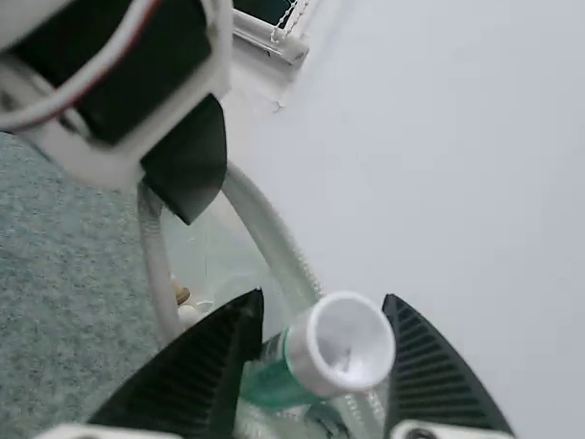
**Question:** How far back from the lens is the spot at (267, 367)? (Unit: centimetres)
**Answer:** Maybe 12.0 centimetres.

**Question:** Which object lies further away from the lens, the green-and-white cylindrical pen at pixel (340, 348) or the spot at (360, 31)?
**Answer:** That would be the spot at (360, 31).

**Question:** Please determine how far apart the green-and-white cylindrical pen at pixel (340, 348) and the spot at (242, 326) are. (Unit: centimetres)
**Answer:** The distance is about 2.6 centimetres.

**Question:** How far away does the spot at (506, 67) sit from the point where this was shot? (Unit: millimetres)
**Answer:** The camera is 423 millimetres from the spot at (506, 67).

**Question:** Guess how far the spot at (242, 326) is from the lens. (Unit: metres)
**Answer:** Roughly 0.113 metres.

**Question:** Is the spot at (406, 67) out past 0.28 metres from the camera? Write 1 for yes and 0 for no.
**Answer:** 1

